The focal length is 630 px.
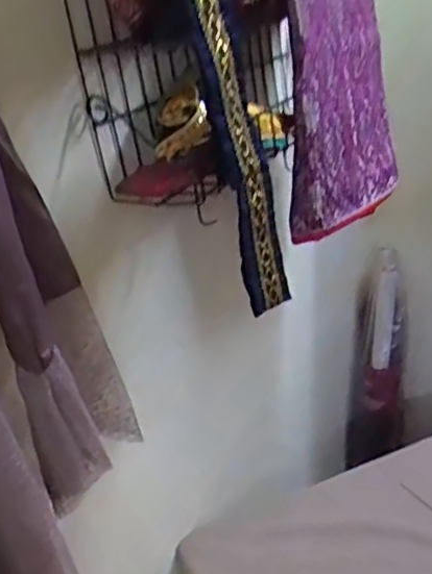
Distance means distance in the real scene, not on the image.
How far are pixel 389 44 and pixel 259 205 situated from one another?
1073 mm

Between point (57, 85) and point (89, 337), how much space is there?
223mm

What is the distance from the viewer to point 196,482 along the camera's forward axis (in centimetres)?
80.9

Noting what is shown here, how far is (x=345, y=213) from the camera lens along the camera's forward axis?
74.2 cm

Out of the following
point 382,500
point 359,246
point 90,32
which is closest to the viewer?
point 90,32

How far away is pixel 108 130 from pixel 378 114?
0.368m

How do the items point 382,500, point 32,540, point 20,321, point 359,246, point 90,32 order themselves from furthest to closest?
point 359,246
point 382,500
point 90,32
point 32,540
point 20,321

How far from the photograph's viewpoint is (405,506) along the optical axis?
74.1cm

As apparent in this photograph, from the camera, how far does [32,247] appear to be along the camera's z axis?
52.1 centimetres

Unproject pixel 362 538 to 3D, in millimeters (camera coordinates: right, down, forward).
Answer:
(169, 290, 714)

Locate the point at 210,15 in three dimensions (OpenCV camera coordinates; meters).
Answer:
(-0.004, -0.215, 0.502)

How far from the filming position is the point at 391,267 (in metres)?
1.074

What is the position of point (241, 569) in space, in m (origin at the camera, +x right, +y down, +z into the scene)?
(0.030, 0.328, 0.723)

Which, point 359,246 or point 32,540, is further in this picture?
point 359,246

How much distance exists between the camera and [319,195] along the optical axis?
702 mm

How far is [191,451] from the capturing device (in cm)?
80.9

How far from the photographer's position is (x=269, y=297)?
2.015ft

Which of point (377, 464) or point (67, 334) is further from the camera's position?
point (377, 464)

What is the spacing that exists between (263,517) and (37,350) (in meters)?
0.434

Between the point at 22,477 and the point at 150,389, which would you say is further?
the point at 150,389

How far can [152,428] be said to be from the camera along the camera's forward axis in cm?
79.7

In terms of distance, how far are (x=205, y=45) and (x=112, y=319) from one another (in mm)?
322

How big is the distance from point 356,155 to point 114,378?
396 mm
